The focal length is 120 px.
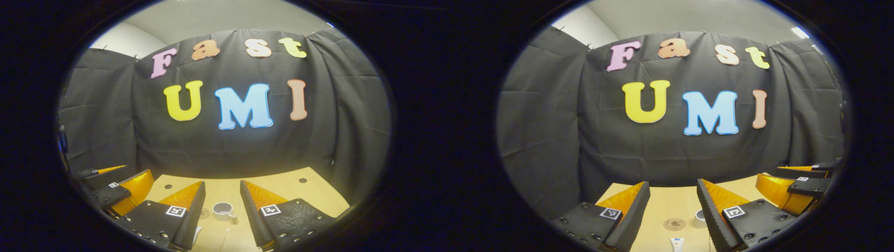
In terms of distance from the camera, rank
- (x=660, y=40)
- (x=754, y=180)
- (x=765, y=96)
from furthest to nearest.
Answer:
(x=660, y=40)
(x=765, y=96)
(x=754, y=180)

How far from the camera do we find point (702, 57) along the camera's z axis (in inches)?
33.04

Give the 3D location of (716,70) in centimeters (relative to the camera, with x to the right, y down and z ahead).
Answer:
(38.8, -52.5, 83.3)

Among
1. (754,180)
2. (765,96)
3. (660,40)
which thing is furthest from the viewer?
(660,40)

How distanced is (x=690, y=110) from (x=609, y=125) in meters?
0.64

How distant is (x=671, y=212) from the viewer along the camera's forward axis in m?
0.43

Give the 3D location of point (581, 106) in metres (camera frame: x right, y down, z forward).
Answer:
(-0.833, -0.206, 0.867)

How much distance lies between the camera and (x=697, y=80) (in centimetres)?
84.4

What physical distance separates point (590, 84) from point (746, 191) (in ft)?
5.27

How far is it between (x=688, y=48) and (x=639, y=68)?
490 mm

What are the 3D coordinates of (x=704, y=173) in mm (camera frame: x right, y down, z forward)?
(260, 415, 817)

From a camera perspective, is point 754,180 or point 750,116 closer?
point 754,180

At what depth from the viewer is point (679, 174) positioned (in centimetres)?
83.1

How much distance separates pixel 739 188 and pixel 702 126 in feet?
1.88

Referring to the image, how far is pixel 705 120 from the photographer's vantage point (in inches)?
32.43

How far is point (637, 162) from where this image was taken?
2.790 ft

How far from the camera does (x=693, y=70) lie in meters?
0.85

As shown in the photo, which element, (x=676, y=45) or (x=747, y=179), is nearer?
(x=747, y=179)

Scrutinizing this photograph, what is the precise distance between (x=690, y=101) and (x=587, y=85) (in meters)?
1.00

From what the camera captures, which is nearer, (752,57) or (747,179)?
(747,179)

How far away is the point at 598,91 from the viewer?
0.88 meters

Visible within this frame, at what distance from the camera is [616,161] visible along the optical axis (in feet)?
2.79

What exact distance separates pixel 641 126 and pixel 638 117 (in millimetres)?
83
